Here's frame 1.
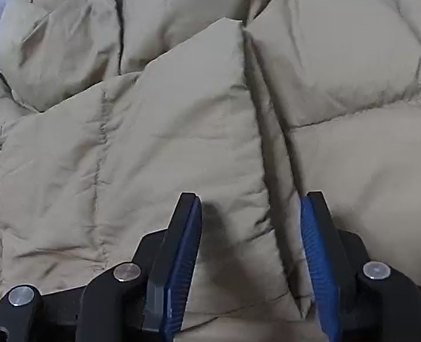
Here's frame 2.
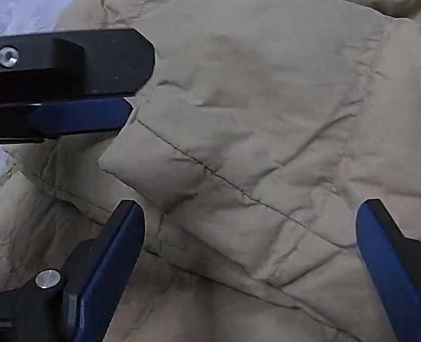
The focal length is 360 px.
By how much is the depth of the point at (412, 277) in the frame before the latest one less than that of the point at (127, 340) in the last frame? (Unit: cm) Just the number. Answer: 5.7
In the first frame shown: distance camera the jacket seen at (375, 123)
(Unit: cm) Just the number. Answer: 14.6
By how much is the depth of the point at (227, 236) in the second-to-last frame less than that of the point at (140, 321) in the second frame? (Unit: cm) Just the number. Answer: 4.2
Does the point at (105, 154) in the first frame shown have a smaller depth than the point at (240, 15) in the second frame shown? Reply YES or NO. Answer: NO
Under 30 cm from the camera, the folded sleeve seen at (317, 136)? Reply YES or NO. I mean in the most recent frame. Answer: YES
